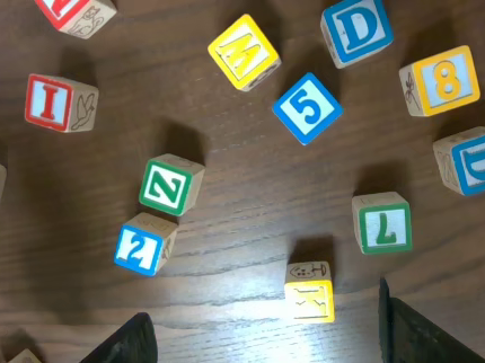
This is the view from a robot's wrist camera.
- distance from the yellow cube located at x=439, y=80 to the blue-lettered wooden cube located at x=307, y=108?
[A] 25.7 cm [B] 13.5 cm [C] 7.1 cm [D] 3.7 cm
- C
